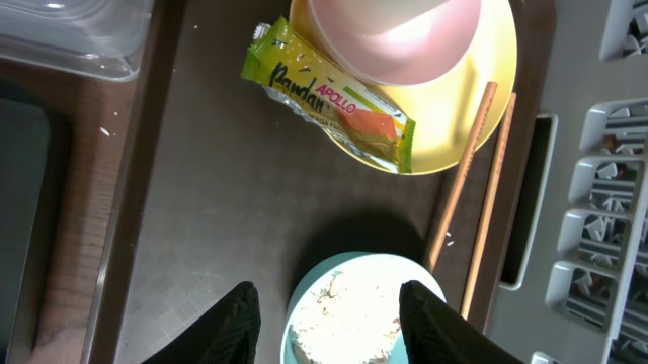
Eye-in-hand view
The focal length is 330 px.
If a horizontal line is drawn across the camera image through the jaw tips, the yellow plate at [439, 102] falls above it.
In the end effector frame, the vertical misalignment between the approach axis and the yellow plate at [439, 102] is 0.014m up.
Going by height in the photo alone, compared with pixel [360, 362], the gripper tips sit higher.
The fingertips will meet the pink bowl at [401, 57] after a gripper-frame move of 0.049m to the right, 0.051m up and 0.159m forward.
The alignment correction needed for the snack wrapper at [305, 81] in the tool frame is 0.013m to the left and 0.039m up.
